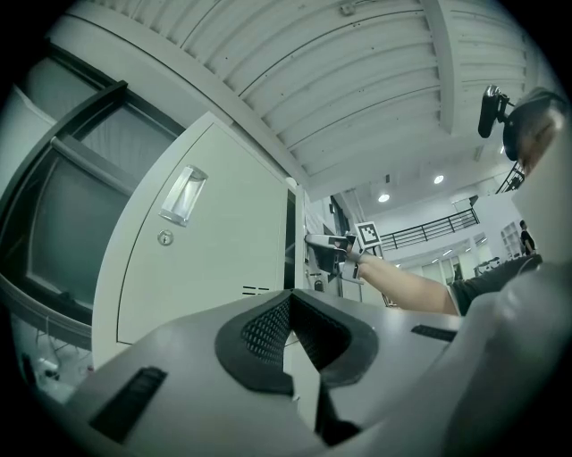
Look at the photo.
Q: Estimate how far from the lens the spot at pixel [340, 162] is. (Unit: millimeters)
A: 1512 millimeters.
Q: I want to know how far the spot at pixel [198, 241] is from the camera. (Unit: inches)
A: 7.2 inches.
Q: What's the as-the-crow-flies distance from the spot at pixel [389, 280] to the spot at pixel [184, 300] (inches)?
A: 15.9 inches.
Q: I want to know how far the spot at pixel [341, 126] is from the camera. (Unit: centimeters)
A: 112.9 centimeters.
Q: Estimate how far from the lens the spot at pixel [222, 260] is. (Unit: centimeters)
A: 20.6 centimeters.
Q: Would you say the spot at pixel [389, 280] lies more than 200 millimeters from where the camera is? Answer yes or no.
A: Yes.
